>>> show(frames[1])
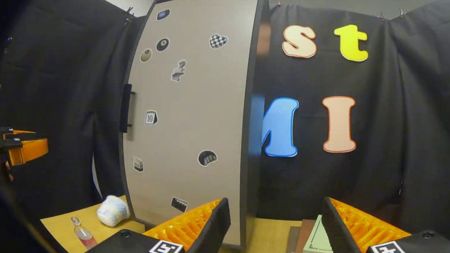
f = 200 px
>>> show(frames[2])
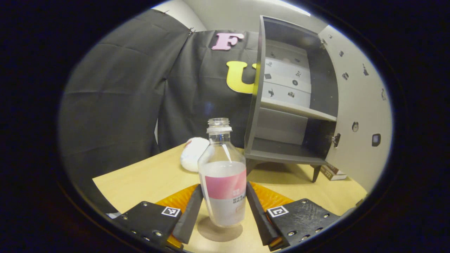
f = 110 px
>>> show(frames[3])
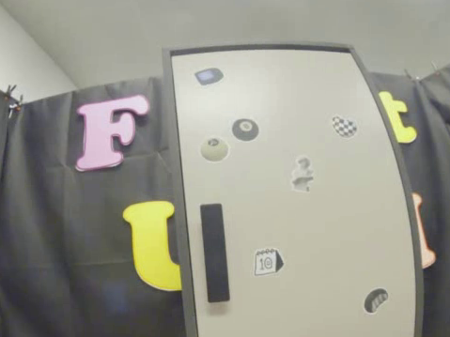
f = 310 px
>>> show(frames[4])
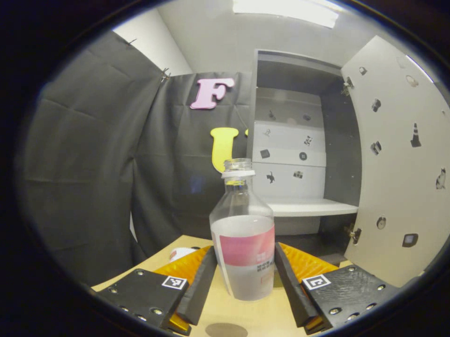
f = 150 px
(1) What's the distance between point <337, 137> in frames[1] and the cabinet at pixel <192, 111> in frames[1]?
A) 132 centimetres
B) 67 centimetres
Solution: B)
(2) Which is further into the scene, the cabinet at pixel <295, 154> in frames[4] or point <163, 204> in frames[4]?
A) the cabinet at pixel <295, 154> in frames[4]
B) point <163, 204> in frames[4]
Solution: B)
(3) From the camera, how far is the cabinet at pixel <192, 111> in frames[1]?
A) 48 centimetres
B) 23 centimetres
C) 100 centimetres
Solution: A)
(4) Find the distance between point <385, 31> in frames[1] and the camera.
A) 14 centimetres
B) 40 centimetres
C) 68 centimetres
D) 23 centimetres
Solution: C)
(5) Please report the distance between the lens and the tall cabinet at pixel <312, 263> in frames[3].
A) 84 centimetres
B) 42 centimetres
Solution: B)
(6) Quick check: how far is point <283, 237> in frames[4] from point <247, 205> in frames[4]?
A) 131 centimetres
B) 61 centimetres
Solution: B)
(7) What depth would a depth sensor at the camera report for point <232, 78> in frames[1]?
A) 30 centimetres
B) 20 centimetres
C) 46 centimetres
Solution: C)
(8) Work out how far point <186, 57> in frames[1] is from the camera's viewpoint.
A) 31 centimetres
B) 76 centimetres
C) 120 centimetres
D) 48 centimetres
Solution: D)
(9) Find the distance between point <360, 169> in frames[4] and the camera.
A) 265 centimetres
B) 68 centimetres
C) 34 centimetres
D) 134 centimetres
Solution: C)
